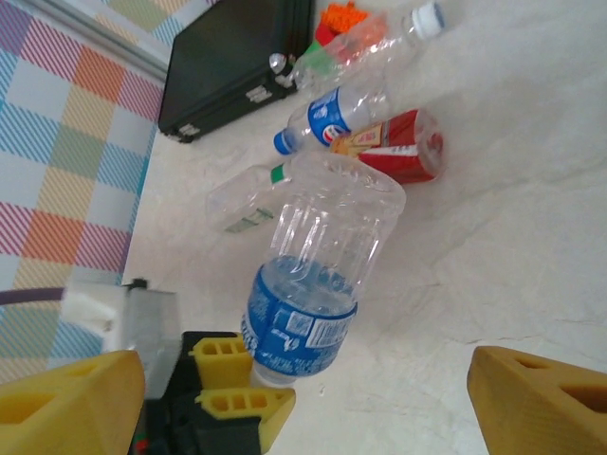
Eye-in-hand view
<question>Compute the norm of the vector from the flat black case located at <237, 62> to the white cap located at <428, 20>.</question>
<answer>Approximately 26.5cm.</answer>
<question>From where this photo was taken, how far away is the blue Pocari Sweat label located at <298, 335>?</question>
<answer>Approximately 19.8cm.</answer>
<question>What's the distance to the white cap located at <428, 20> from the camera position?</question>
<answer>Approximately 34.7cm.</answer>
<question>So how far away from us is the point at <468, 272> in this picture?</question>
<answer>Approximately 30.9cm.</answer>
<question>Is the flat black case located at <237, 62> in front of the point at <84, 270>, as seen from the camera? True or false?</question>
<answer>True.</answer>
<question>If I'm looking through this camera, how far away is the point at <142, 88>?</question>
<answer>Approximately 83.9cm.</answer>
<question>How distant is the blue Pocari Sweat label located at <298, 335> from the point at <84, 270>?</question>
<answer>Approximately 68.2cm.</answer>
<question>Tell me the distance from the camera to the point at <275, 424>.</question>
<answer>Approximately 22.6cm.</answer>
